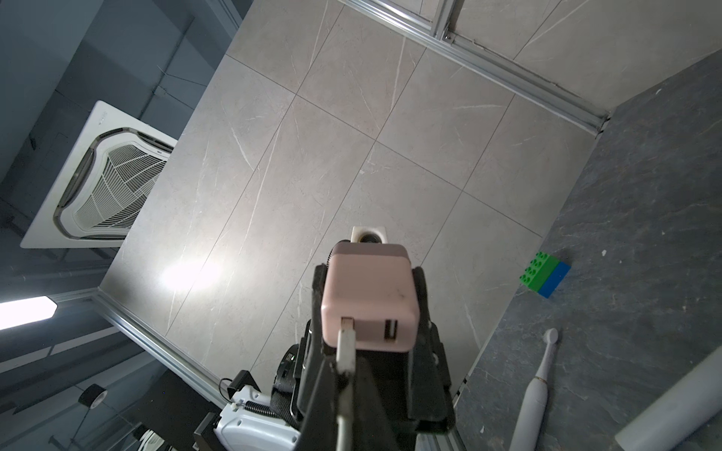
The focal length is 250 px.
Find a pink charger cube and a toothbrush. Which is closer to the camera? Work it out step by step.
Pink charger cube: pixel (369, 290), depth ≈ 10.4 cm
Toothbrush: pixel (525, 436), depth ≈ 33.6 cm
Comparison: 10.4 < 33.6
Closer: pink charger cube
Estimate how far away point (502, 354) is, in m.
0.477
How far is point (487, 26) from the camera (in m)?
0.575
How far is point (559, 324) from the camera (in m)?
0.394
